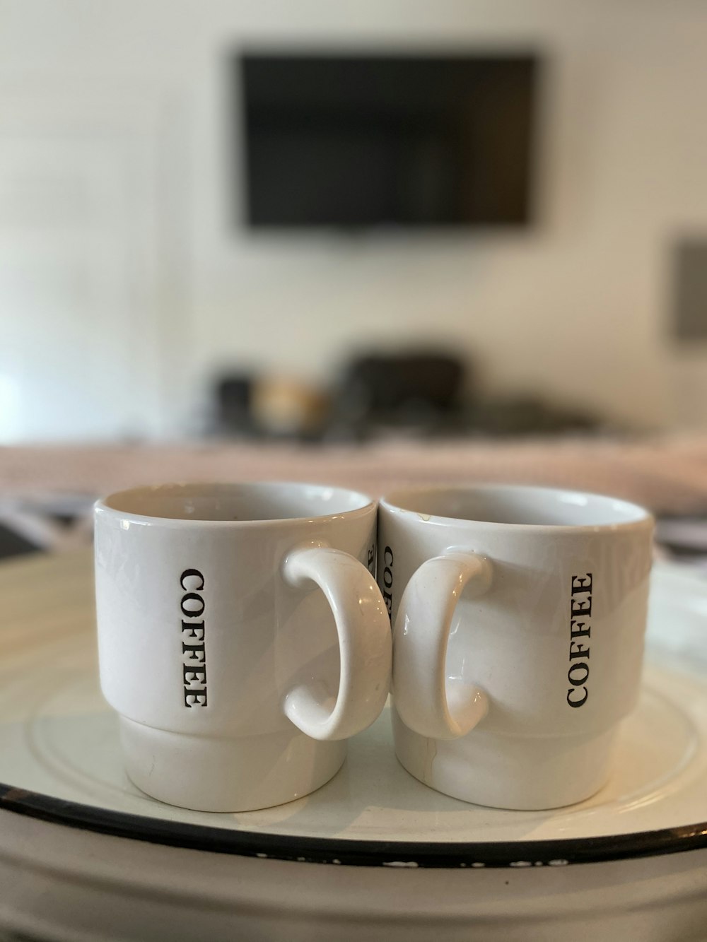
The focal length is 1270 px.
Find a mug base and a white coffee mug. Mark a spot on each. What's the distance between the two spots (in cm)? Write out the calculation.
Mug base: pixel (226, 767), depth: about 36.7 cm
White coffee mug: pixel (240, 636), depth: about 36.0 cm
Offset across the image: about 3.9 cm
Depth offset = 36.7 - 36.0 = 0.7 cm
Total distance = sqrt(offset across the image^2 + depth offset^2) = sqrt(3.9^2 + 0.7^2) = 4.0 cm
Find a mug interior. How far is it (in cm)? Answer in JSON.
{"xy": [237, 501], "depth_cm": 43.6}
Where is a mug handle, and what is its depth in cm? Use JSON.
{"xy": [352, 644], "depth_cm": 34.3}
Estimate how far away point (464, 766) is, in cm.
37.5
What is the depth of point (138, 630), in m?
0.367
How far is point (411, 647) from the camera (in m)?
0.354
